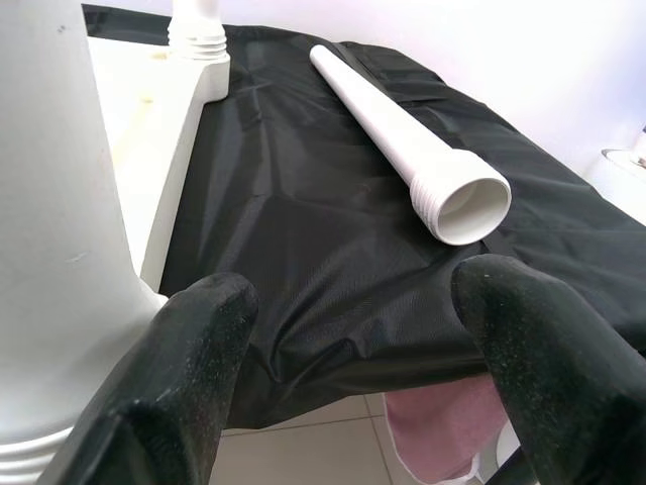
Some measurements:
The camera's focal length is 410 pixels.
<question>Estimate how far from the lens pixel [80, 306] is. Give it in millimetres.</question>
<answer>77 mm.</answer>
<question>Distance of pixel [80, 306] relative to pixel [172, 305], in millimetres?</question>
<answer>19 mm.</answer>
<question>Guess how far pixel [172, 305] is from the lens. Give it in millimetres.</question>
<answer>75 mm.</answer>
